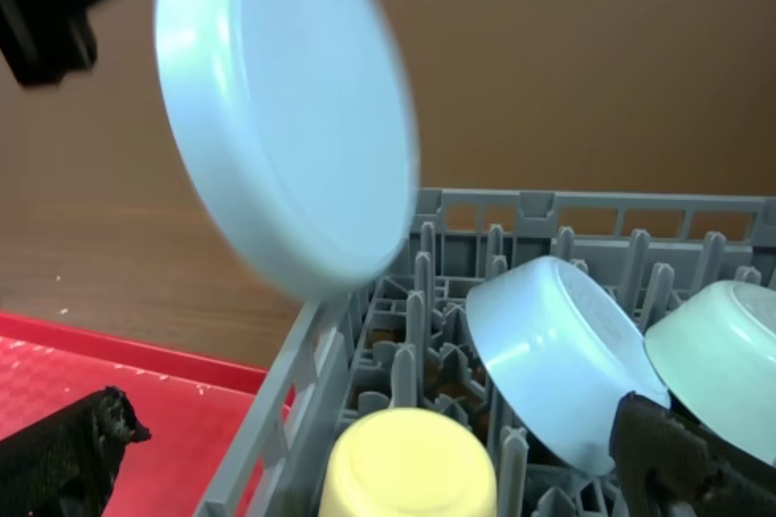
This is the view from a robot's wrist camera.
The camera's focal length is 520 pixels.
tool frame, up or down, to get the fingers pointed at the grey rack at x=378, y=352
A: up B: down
B: down

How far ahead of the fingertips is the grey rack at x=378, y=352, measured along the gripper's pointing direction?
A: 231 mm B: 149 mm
A: 231 mm

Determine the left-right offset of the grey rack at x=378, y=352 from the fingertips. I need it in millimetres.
right: 6 mm

